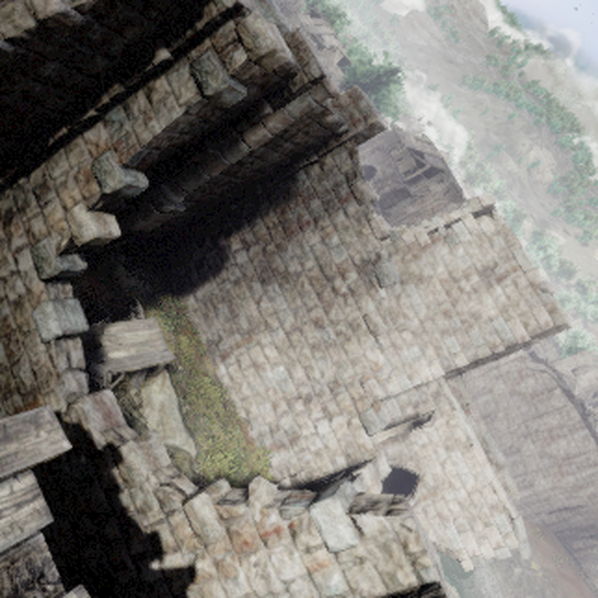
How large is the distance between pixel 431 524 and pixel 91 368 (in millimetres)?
14580

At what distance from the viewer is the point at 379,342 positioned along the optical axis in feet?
58.9

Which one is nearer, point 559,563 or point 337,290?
point 337,290

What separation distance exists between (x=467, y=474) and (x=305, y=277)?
9530mm

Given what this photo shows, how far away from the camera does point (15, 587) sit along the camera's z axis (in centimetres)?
357

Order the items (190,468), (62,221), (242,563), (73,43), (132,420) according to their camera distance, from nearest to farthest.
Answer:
(73,43)
(242,563)
(62,221)
(132,420)
(190,468)

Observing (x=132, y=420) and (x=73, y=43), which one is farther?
(x=132, y=420)

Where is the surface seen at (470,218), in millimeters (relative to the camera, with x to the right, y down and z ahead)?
(5874, -2970, 21833)

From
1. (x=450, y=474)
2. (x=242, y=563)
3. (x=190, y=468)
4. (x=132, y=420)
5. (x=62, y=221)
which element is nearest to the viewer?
(x=242, y=563)

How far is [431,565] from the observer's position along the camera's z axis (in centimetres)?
856

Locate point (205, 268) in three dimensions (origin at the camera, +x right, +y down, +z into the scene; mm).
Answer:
(-3176, -1075, 19485)

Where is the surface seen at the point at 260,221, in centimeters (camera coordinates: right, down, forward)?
(-128, -252, 1878)

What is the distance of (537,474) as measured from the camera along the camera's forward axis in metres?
45.9

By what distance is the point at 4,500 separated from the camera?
148 inches

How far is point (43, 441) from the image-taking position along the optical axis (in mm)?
4269

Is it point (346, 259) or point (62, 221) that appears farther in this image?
point (346, 259)

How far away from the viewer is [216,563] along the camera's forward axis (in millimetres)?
9550

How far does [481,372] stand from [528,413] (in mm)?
4751

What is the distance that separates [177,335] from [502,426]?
120 ft

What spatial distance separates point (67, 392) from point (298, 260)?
9.62 m

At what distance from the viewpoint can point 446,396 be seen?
2289 centimetres

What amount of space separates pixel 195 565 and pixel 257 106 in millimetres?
9173

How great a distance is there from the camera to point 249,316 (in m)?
19.1
